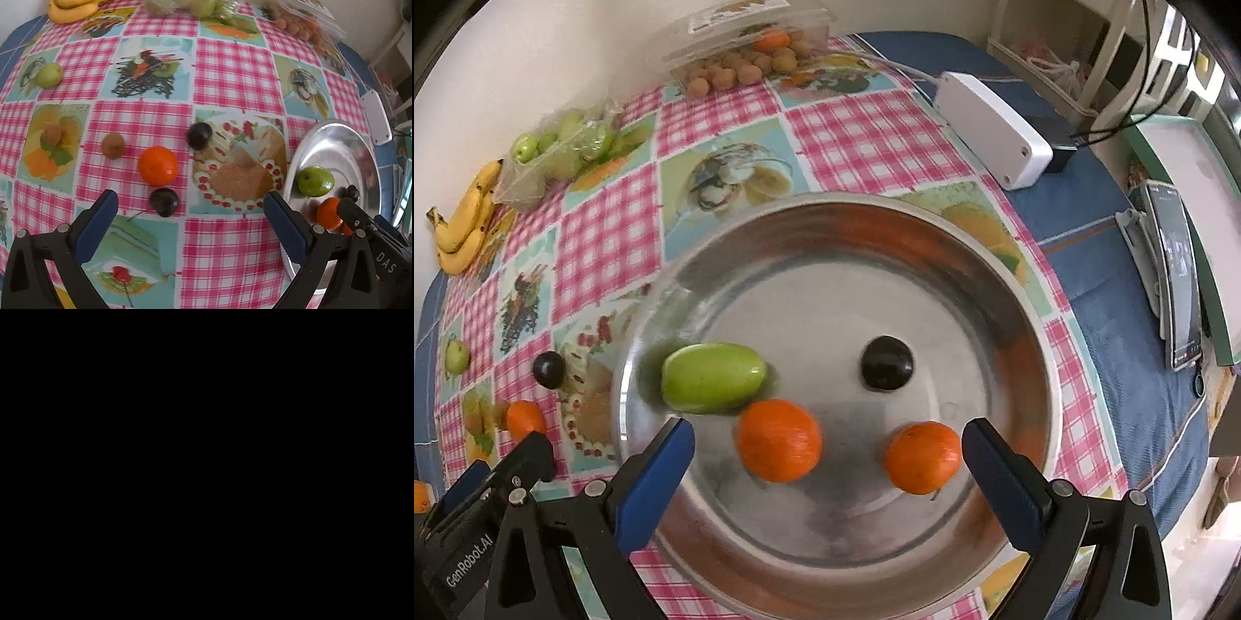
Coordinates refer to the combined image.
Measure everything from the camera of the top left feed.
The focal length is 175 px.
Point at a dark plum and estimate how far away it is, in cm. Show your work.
Position in the image: (163, 201)
Opposite edges: (154, 189), (174, 212)
Size in the image = √((174 - 154)² + (212 - 189)²) = 30 px
Actual size ≈ 2.7 cm
Distance from the camera = focal length × actual size / size in the image = 175 × 2.7 / 30 = 15.8 cm
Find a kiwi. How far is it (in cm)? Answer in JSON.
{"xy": [112, 146], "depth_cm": 15.6}
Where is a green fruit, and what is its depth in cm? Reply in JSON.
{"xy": [49, 74], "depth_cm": 17.5}
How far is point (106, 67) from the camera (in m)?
0.213
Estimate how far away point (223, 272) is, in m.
0.140
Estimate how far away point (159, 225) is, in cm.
15.5
